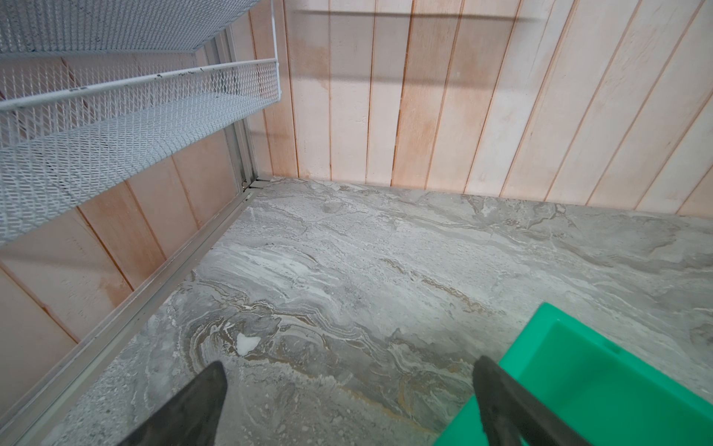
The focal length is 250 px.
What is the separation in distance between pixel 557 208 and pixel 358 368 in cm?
38.6

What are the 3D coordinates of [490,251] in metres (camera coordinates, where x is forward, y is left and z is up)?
(0.307, -0.172, -0.027)

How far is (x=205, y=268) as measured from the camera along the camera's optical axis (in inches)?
11.05

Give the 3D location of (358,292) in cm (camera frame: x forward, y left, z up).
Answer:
(25.7, -0.8, -6.2)

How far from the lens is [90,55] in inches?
8.98

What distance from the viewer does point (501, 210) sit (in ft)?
1.234

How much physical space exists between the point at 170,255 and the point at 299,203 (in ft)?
0.607

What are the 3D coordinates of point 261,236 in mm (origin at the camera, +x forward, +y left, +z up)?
(325, 115, -10)

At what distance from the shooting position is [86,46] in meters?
0.218

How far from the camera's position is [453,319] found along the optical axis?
0.234 meters

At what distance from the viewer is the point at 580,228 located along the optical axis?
34.5cm

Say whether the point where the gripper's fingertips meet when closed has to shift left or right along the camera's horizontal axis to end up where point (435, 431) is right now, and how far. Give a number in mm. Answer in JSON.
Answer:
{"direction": "right", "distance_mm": 58}

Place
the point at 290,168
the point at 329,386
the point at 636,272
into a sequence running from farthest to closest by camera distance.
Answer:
the point at 290,168
the point at 636,272
the point at 329,386

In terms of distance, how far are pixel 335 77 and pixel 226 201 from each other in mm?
265

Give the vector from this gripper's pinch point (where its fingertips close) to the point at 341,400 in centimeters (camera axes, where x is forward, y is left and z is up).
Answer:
(8.8, 0.6, -6.7)

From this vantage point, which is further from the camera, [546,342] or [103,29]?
[103,29]

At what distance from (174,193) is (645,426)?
0.469 meters

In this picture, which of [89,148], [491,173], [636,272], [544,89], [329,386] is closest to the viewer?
[89,148]

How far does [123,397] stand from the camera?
0.182 m

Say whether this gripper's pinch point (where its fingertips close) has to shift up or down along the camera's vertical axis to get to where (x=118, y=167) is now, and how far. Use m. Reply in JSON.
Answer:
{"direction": "up", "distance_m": 0.084}

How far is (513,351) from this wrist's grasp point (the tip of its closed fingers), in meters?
0.099

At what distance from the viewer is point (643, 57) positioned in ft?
1.078

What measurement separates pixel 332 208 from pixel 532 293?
26.1 cm

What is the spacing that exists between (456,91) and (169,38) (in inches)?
14.74

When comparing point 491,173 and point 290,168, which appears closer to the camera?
point 491,173

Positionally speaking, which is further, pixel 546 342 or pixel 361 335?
pixel 361 335

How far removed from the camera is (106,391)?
18.4 cm
